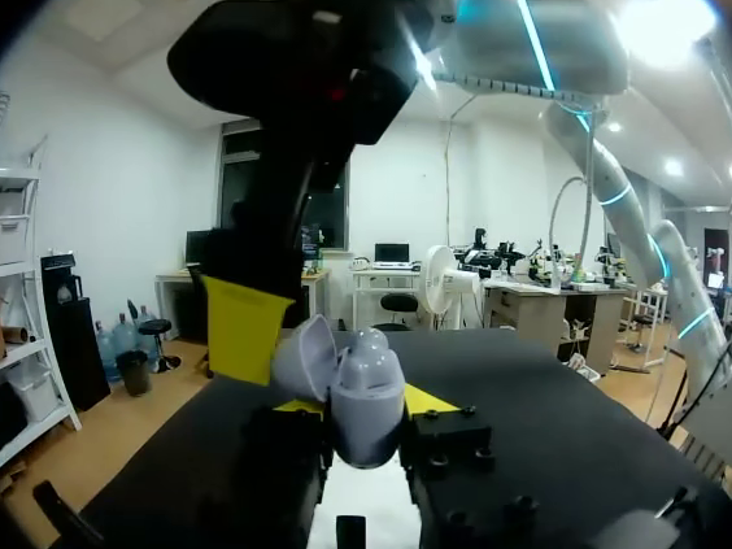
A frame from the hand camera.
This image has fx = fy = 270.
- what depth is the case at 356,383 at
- 0.3 feet or so.
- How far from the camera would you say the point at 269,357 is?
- The camera is 0.3 feet from the point at 269,357.
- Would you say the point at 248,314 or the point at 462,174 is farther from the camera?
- The point at 462,174, it's more distant.
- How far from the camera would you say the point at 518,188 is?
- The camera is 8.3 feet from the point at 518,188.
